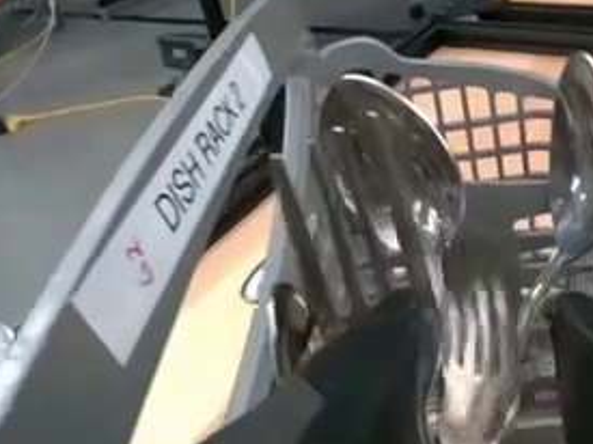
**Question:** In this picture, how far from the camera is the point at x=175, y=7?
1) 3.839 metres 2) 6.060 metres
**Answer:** 1

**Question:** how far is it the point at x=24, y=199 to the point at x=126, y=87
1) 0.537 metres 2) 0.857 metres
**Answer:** 2

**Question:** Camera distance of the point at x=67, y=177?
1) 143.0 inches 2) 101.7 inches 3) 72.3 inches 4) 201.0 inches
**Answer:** 2

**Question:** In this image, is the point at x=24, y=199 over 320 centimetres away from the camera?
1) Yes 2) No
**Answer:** 2

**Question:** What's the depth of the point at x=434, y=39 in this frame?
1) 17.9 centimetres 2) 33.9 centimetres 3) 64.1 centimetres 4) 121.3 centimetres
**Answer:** 3

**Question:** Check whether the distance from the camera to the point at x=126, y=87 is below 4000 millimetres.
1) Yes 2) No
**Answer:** 1

